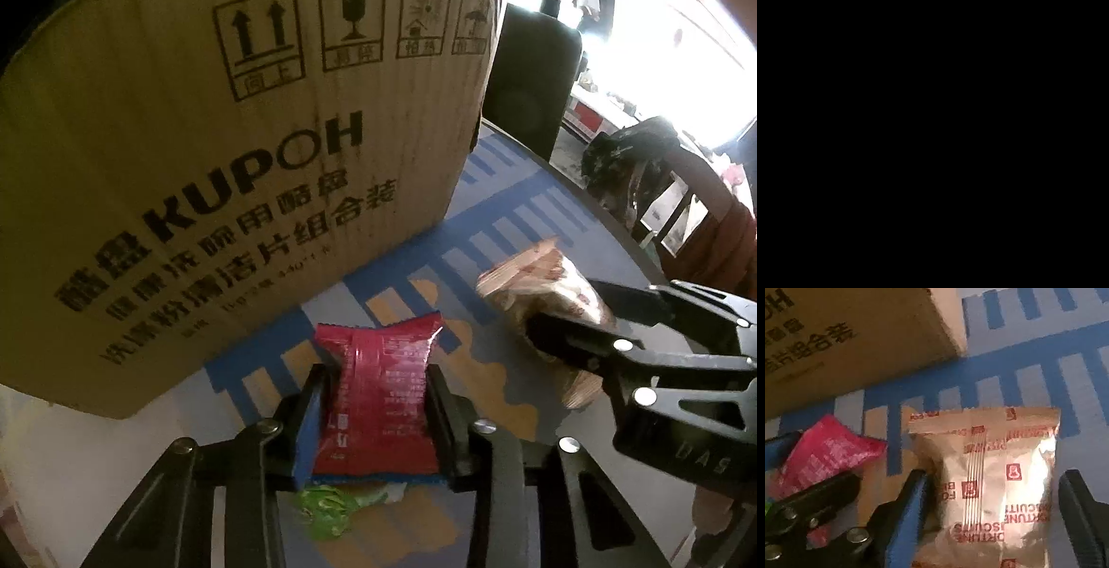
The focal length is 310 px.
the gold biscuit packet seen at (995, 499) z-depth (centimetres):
10
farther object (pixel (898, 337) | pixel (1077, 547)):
pixel (898, 337)
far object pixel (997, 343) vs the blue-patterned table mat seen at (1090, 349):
pixel (997, 343)
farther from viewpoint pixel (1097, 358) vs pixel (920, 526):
pixel (1097, 358)
